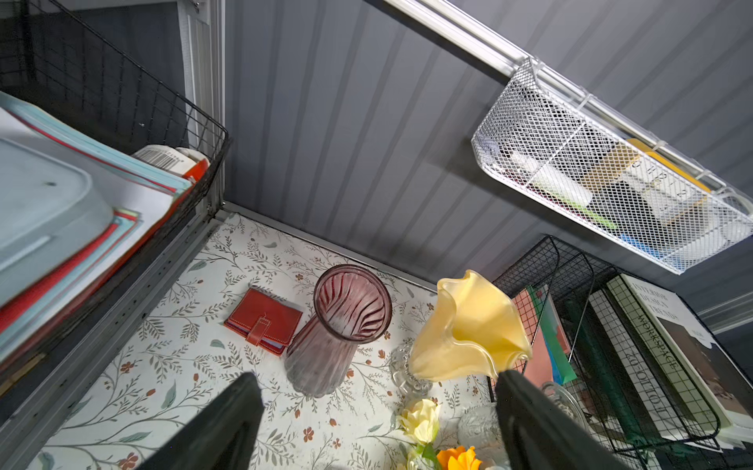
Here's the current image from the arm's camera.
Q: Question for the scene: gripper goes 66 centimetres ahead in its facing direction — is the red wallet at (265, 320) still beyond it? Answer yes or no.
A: No.
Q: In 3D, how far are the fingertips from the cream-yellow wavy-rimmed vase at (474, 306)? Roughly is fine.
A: 37 centimetres.
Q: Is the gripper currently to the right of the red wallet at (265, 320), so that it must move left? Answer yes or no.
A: Yes.
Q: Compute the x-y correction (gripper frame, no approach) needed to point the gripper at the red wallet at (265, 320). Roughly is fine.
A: Left by 18 centimetres, down by 23 centimetres.
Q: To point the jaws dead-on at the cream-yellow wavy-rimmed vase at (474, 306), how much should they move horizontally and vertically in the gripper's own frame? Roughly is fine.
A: Right by 16 centimetres, down by 20 centimetres.
